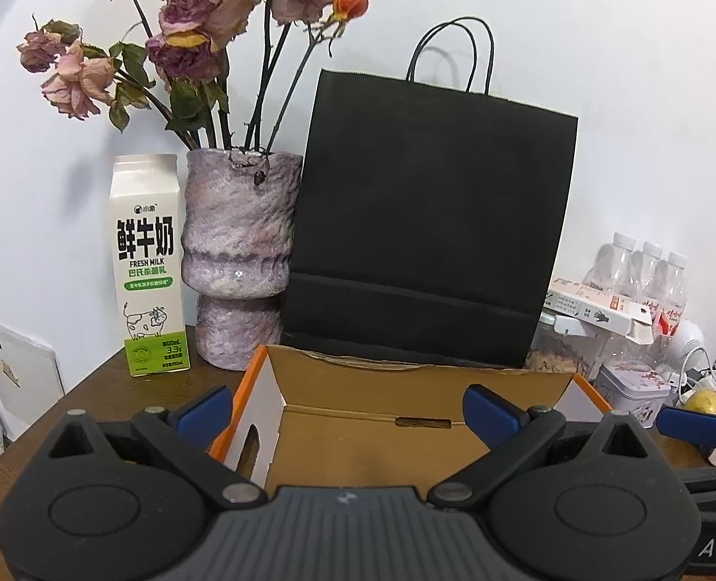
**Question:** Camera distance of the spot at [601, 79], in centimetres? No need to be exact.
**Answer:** About 35 cm.

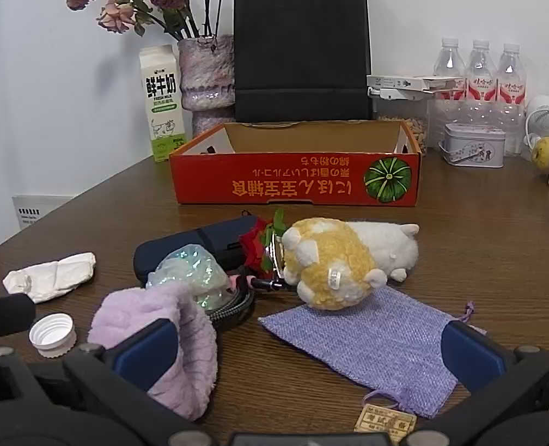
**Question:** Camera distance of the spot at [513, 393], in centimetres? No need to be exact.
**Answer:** About 6 cm.

